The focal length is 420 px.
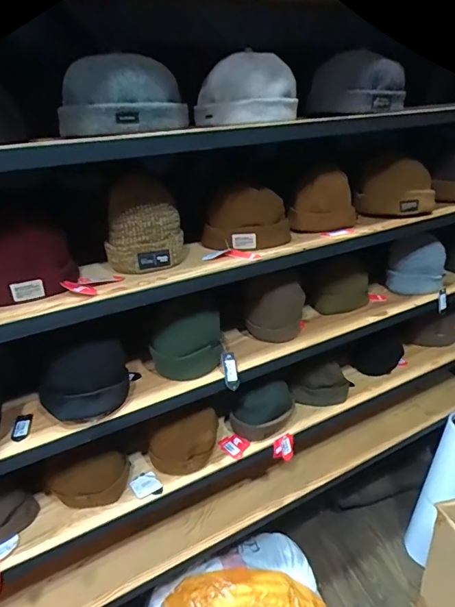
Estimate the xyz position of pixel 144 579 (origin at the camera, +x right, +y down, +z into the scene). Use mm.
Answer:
(-185, 618, 947)

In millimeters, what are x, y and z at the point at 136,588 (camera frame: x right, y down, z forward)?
(-202, 633, 942)

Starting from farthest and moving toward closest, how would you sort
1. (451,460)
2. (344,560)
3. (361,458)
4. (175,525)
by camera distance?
(344,560), (451,460), (361,458), (175,525)

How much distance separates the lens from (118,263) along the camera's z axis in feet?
2.464

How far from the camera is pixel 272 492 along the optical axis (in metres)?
1.119

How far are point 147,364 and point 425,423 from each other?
0.914 metres

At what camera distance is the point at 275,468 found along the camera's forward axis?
118.3cm

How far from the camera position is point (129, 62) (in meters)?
0.592

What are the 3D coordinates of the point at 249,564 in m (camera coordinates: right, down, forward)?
(0.064, 0.747, 1.211)

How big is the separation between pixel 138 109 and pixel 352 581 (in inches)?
64.86

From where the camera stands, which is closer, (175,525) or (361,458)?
(175,525)

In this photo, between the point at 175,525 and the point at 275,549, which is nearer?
the point at 175,525

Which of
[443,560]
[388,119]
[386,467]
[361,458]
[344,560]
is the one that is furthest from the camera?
[386,467]

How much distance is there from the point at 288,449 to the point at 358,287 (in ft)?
1.400

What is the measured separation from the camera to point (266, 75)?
2.171 feet

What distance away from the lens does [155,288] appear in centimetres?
70.9

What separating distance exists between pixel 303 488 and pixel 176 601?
1.506 ft

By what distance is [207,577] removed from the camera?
3.854ft

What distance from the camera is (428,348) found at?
49.92 inches

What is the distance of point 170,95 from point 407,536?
1667 millimetres

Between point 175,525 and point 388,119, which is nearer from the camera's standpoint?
point 388,119

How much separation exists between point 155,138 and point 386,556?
64.20 inches

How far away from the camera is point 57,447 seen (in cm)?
71.5
